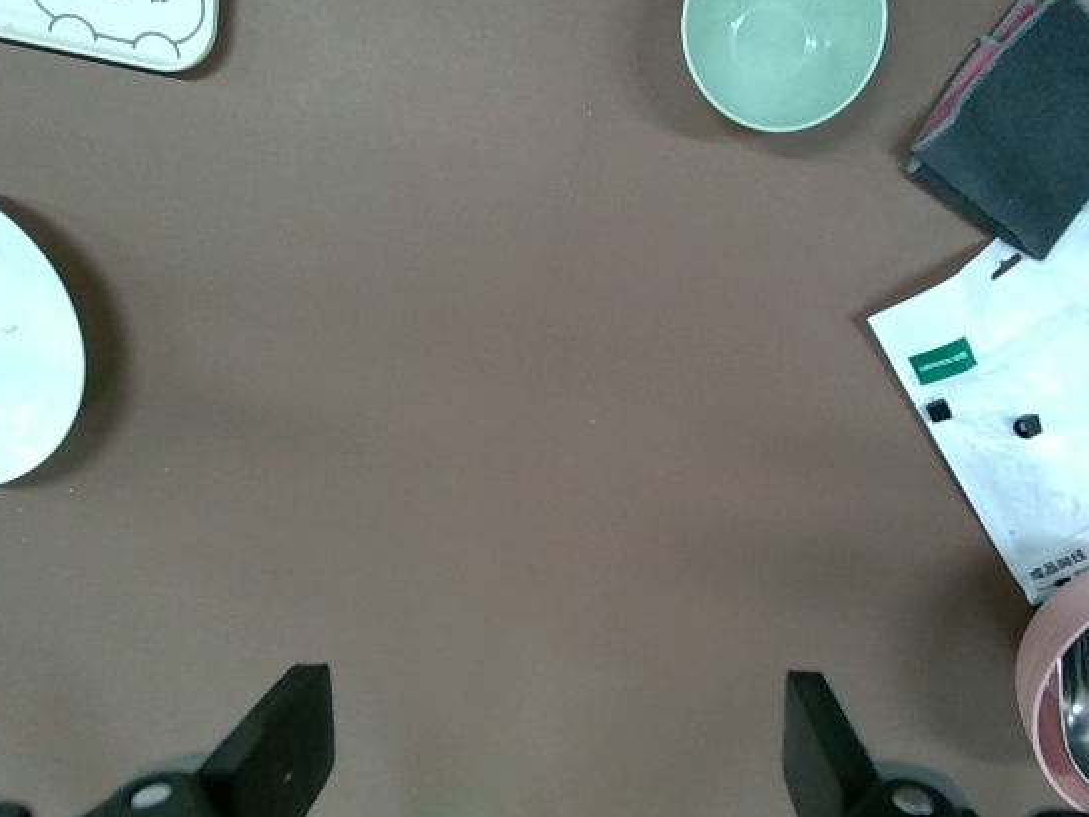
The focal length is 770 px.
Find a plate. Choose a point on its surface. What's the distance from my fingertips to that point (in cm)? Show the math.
Where the fingertips would meet: at (565, 688), depth ≈ 16.4 cm
Plate: at (28, 349), depth ≈ 55.5 cm
Ahead = object depth - fingertip depth = 55.5 - 16.4 = 39.1 cm
Right of the fingertips ≈ -41.7 cm
Down from the fingertips ≈ -10.2 cm
Total distance = √(ahead² + right² + down²) = √(39.1² + (-41.7)² + (-10.2)²) = 58.1 cm
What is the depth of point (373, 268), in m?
0.543
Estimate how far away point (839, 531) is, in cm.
58.0
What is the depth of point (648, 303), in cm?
54.3
